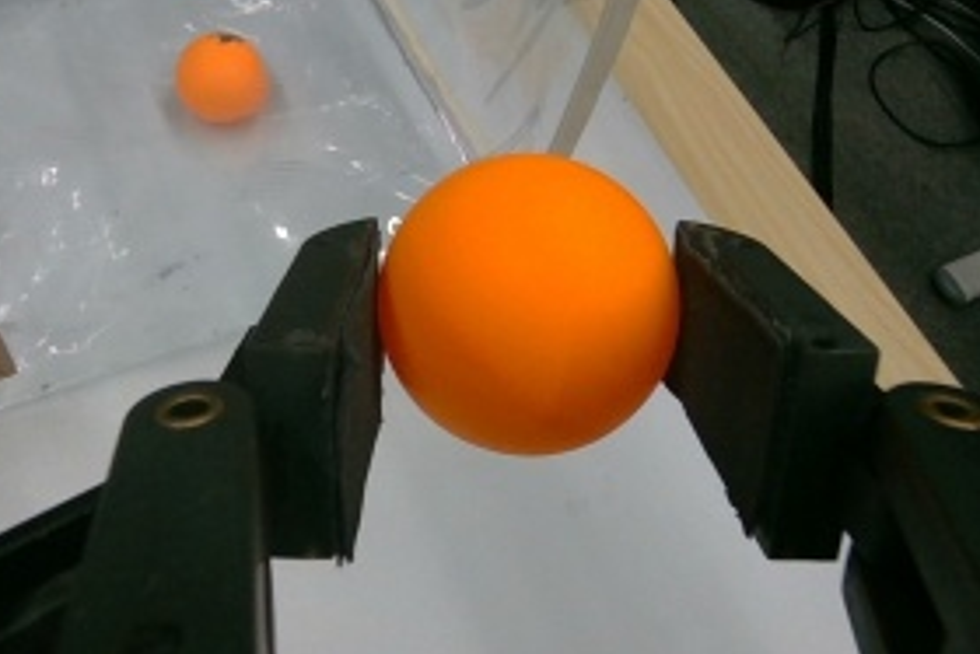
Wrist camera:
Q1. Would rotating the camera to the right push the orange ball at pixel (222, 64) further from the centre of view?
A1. Yes

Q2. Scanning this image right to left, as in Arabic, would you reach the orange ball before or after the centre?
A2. After

